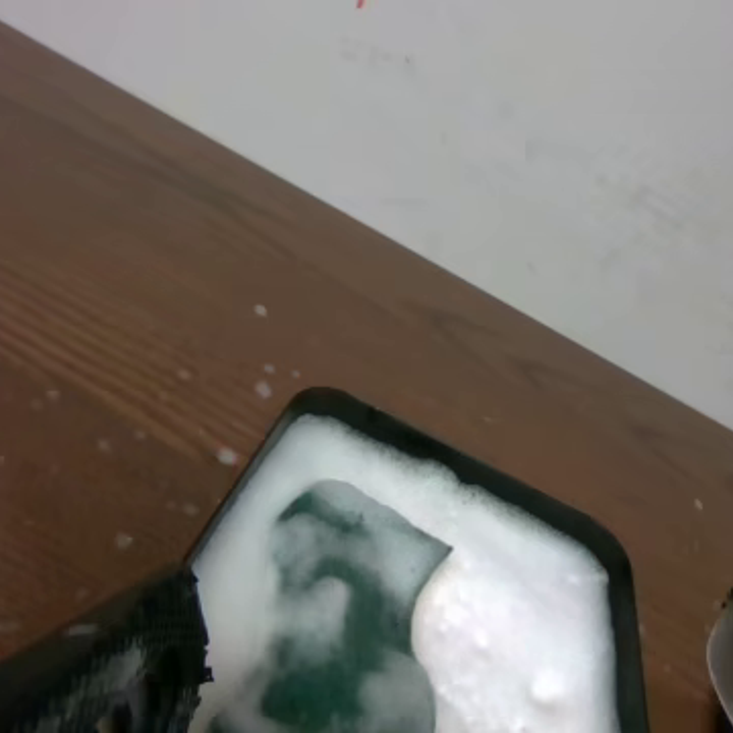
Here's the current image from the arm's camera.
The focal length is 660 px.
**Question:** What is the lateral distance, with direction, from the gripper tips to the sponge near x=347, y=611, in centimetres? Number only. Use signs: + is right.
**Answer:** -4.2

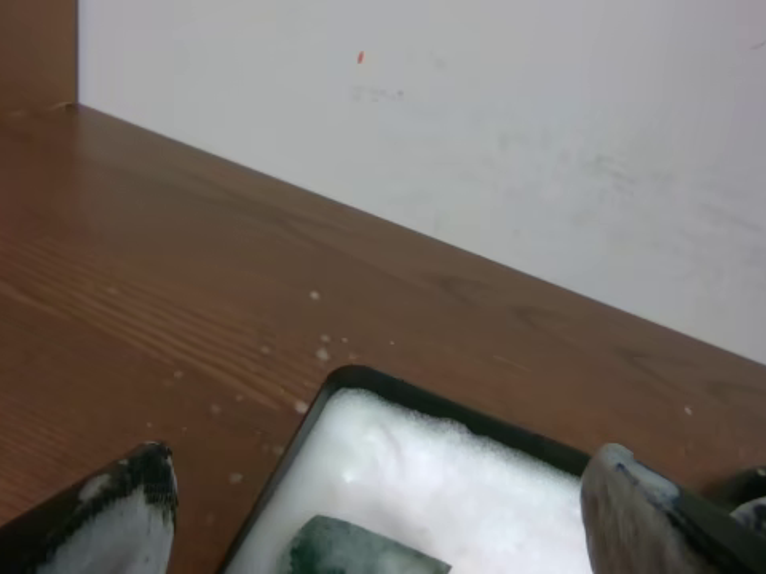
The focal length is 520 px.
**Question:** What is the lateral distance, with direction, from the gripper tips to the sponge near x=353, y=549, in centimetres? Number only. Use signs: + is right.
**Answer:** -1.2

